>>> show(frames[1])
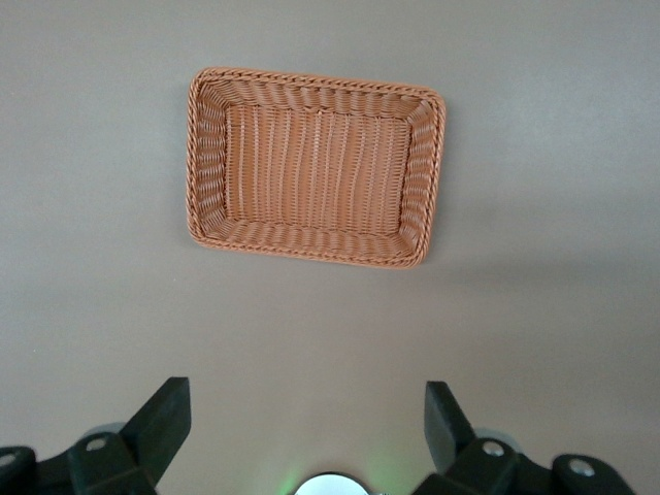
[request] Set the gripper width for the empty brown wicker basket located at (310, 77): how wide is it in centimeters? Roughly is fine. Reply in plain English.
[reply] About 24 cm across.
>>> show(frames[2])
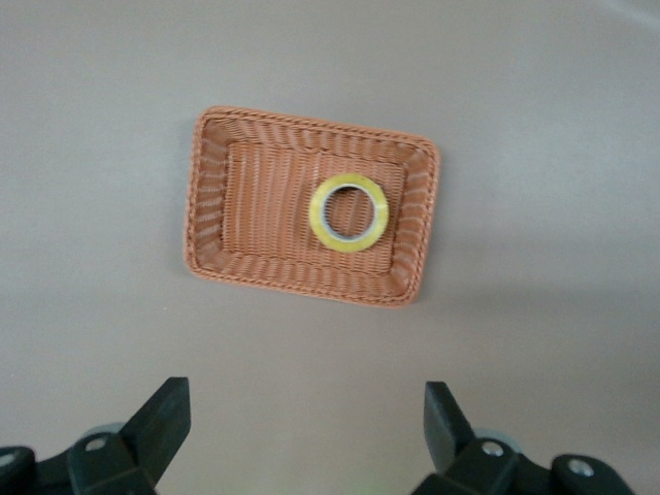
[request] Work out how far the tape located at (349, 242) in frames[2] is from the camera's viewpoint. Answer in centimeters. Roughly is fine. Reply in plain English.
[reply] I'd say 58 cm.
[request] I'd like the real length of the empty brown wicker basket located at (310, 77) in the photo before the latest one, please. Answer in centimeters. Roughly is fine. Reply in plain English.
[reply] About 34 cm.
